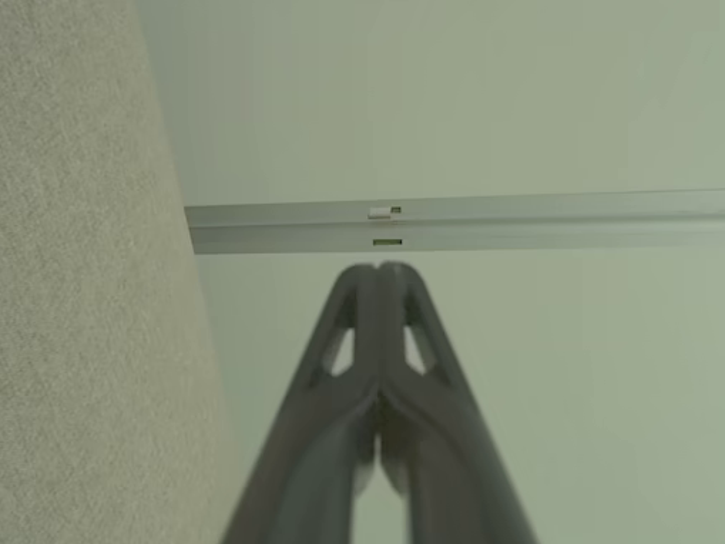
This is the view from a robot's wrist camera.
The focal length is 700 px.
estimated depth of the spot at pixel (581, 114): 0.70 m.
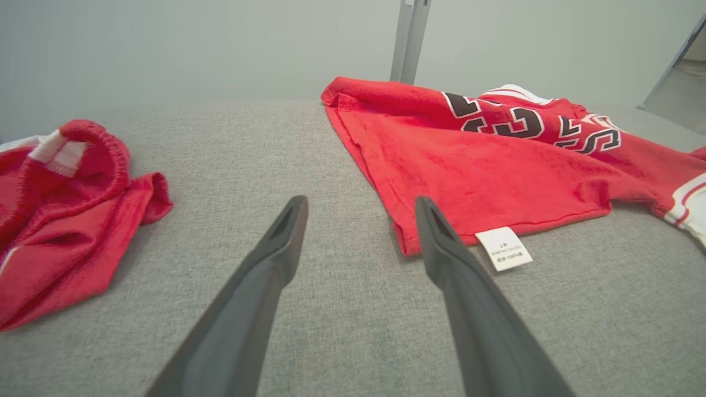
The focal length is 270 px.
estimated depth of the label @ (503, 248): 0.18 m.
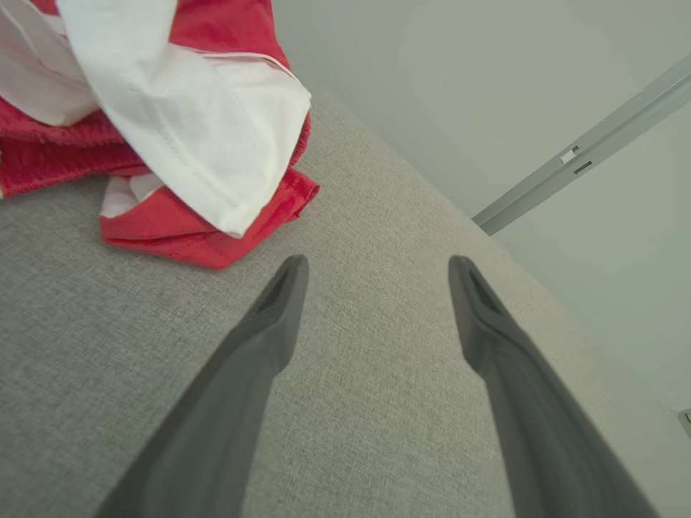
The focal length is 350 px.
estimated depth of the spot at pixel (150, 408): 0.14 m.
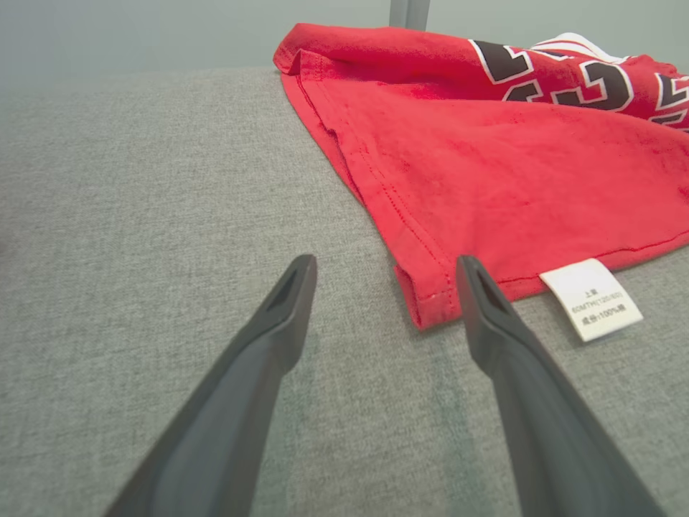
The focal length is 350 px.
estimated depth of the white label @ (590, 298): 0.12 m.
